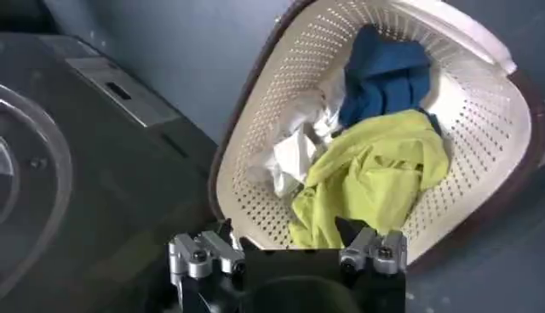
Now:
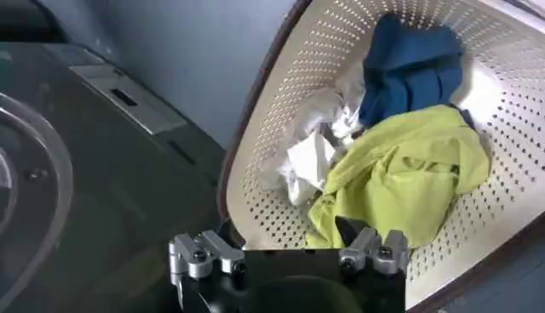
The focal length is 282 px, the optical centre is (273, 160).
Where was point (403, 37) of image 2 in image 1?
[379, 48]
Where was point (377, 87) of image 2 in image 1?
[356, 91]
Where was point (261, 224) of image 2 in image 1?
[248, 213]
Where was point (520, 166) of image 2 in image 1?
[470, 166]
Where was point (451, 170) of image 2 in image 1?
[416, 168]
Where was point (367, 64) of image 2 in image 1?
[348, 70]
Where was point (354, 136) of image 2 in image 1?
[334, 135]
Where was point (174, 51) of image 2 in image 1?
[169, 48]
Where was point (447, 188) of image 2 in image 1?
[412, 184]
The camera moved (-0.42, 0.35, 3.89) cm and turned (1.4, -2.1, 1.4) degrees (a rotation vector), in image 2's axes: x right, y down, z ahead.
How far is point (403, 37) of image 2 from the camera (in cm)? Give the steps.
In image 1: (379, 48)
Lens distortion: small
Without the rotation = (379, 48) rotated by (-1.4, 2.1, -1.4) degrees = (387, 52)
Shift in x = 387 - 403 = -16 px
Pixels from centre = 387 - 273 = 114 px
Depth = (focal length × move right - pixels from centre × move ahead) / shift = (282 × (-0.42) - 114 × 3.89) / (-16) = (-118.44 - 443.46) / (-16) = -561.9 / (-16) = 35.1 cm
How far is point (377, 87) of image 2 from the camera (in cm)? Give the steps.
In image 1: (356, 91)
Lens distortion: small
Without the rotation = (356, 91) rotated by (-1.4, 2.1, -1.4) degrees = (365, 95)
Shift in x = 365 - 377 = -12 px
Pixels from centre = 365 - 273 = 92 px
Depth = (focal length × move right - pixels from centre × move ahead) / shift = (282 × (-0.42) - 92 × 3.89) / (-12) = (-118.44 - 357.88) / (-12) = -476.32 / (-12) = 39.7 cm
